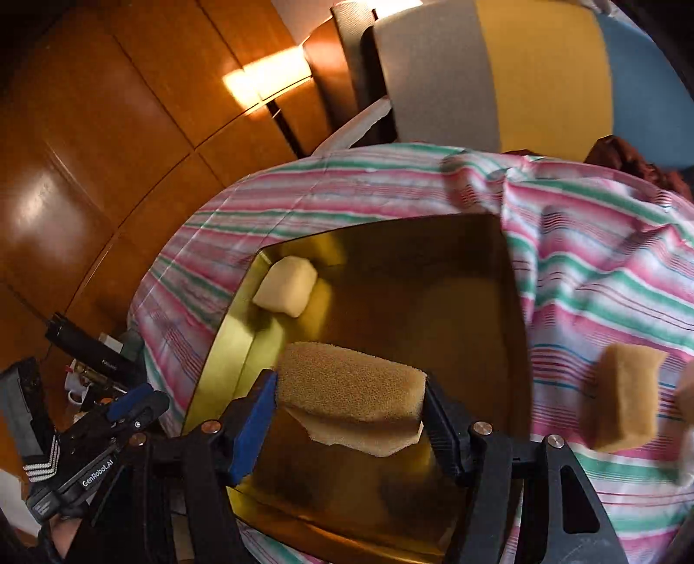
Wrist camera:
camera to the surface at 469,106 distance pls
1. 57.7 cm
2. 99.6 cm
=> 1
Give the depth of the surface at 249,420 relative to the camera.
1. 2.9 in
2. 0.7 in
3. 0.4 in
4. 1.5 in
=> 1
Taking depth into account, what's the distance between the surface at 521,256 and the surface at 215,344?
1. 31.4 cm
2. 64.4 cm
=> 1
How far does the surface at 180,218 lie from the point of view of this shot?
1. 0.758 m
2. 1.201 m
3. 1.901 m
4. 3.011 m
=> 1
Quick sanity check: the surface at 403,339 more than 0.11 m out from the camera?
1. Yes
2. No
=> 1
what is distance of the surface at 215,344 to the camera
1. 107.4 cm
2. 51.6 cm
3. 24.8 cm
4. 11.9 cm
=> 3
